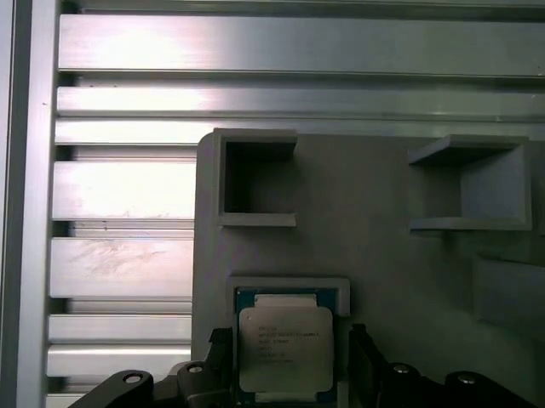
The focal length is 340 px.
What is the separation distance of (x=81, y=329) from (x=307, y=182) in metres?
0.140

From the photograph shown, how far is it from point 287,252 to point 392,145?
0.253ft

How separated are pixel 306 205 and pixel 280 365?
0.076 m

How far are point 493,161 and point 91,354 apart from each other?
21.4cm

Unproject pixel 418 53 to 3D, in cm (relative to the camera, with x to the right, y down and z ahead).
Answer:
(8.1, -8.4, 18.3)

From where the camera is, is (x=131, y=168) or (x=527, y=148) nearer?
(x=527, y=148)

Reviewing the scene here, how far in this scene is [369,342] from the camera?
0.136 m

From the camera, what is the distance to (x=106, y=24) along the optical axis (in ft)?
0.593

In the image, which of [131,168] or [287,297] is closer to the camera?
[287,297]

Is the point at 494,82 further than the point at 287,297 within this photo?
Yes

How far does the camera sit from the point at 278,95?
181 mm

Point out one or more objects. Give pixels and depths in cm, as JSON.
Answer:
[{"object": "small flat square silvery-topped cpu", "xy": [285, 353], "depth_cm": 15.1}]

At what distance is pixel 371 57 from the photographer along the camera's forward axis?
18.2 centimetres

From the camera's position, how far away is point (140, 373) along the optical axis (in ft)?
0.347

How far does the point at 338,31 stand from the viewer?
7.19 inches

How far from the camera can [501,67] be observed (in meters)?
0.183

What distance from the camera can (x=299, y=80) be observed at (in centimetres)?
18.2

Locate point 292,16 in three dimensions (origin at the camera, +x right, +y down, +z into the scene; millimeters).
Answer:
(12, -105, 184)
